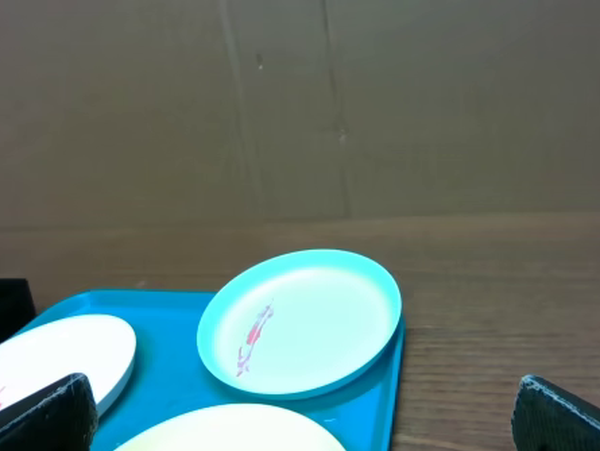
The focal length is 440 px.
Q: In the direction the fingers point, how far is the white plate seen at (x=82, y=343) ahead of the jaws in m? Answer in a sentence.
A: The fingertips would draw level with the white plate seen at (x=82, y=343) after a forward move of 0.285 meters.
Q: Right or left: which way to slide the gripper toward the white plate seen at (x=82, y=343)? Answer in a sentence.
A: To line up with the white plate seen at (x=82, y=343), the gripper must shift left.
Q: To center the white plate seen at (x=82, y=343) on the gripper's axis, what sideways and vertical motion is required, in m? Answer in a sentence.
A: In the tool frame, pointing the fingers straight at the white plate seen at (x=82, y=343) calls for a shift of 0.224 meters to the left and 0.206 meters down.
